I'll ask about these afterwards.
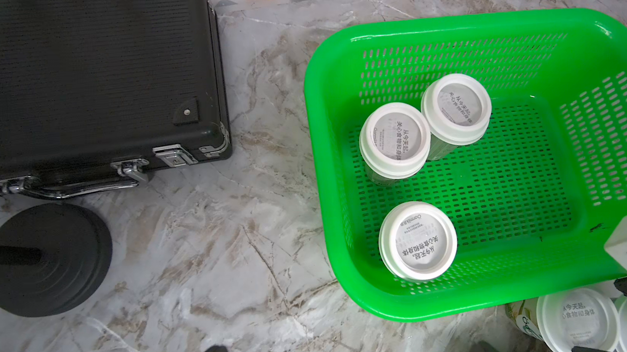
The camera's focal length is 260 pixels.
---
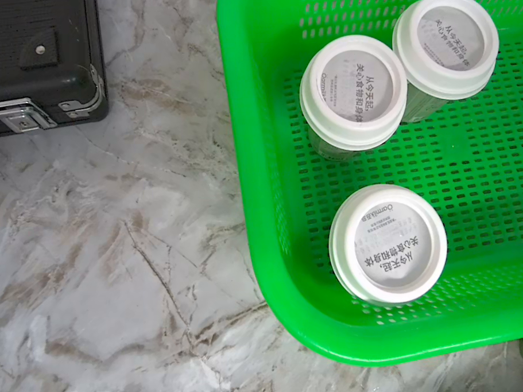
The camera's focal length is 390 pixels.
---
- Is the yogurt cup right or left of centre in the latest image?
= right
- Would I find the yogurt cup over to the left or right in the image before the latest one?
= right
